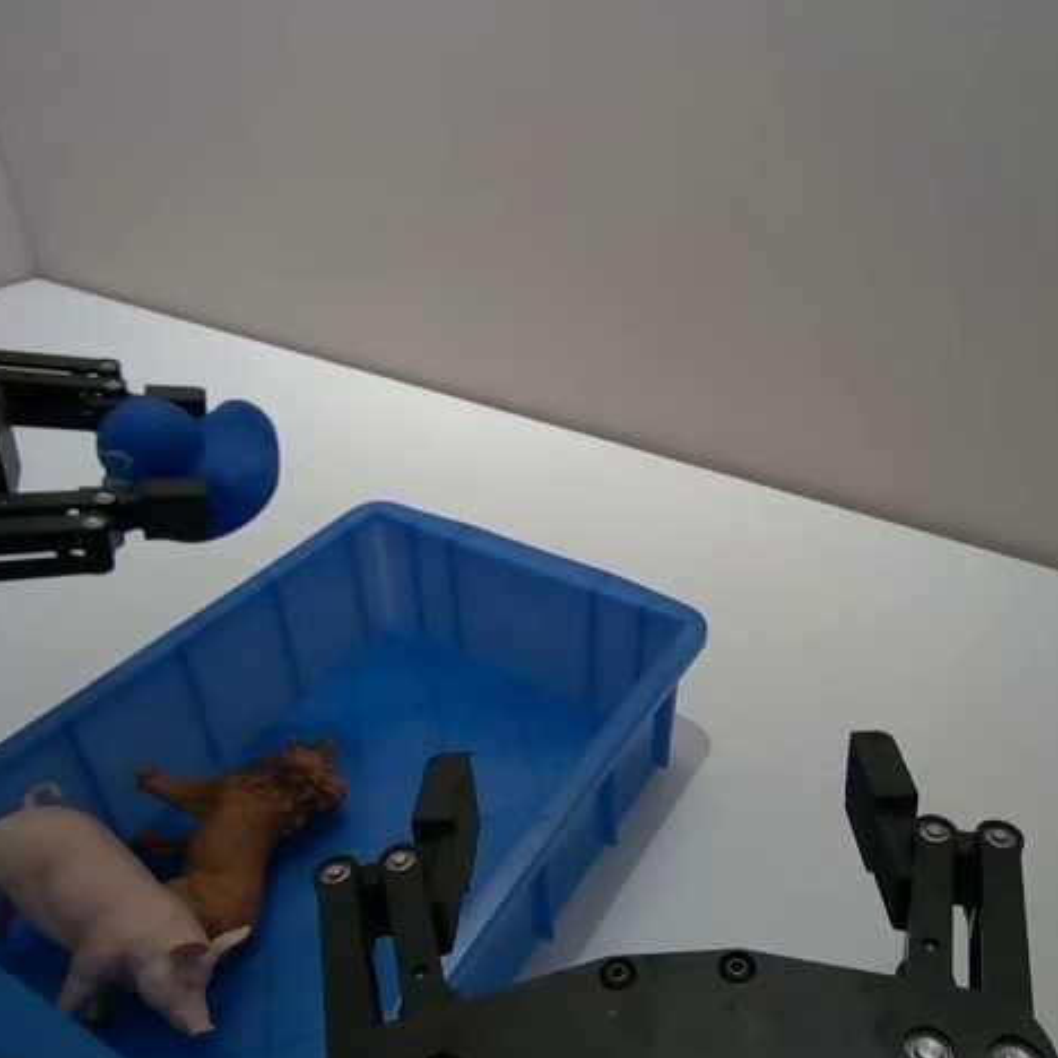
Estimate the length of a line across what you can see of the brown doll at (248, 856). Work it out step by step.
Actual size ≈ 5.2 cm
Edges: (232, 771), (259, 910)
Size in the image = √((259 - 232)² + (910 - 771)²) = 142 px
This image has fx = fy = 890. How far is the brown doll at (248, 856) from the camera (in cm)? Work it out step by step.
Distance from the camera = focal length · actual size / size in the image = 890 · 5.2 / 142 = 32.6 cm
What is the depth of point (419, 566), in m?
0.415
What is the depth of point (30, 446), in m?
0.575
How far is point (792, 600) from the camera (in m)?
0.483
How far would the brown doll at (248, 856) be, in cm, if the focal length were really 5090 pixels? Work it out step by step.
Distance from the camera = focal length · actual size / size in the image = 5090 · 5.2 / 142 = 186.4 cm
